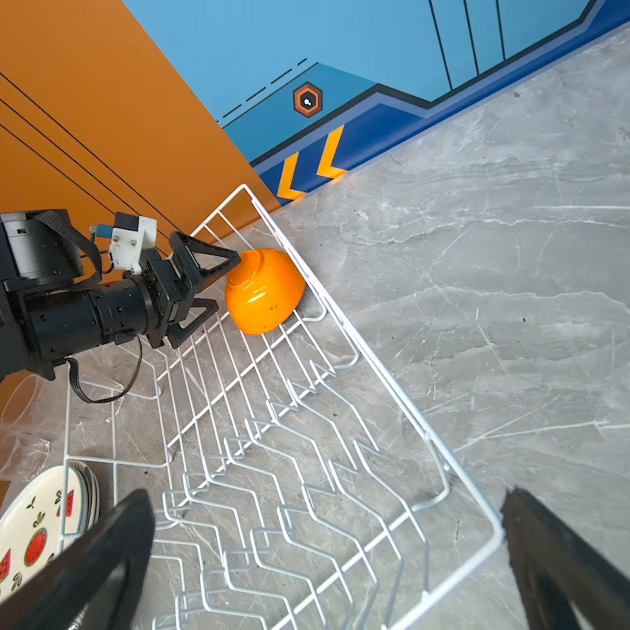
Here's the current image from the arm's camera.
Sideways, where's the orange bowl at <263, 292> compared to the fingertips?
Approximately 0.072 m to the left.

Sideways, where's the dish rack at <326, 519> compared to the fingertips?
Approximately 0.002 m to the right.

Please report the distance between the lens and the dish rack at <326, 519>.
Approximately 0.327 m.

The orange bowl at <263, 292> — how far ahead of the fingertips along the approach axis?
0.325 m.

